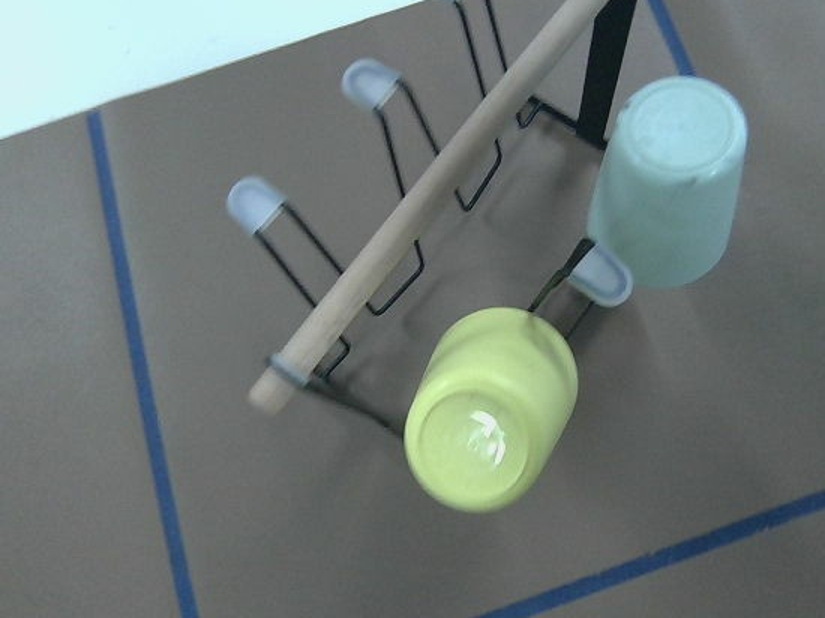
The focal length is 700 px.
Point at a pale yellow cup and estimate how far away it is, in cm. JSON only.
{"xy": [489, 408], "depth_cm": 27.2}
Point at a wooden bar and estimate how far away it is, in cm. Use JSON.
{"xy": [449, 170], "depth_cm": 27.8}
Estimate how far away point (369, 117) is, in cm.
47.9
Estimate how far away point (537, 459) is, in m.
0.274
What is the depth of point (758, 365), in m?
0.430
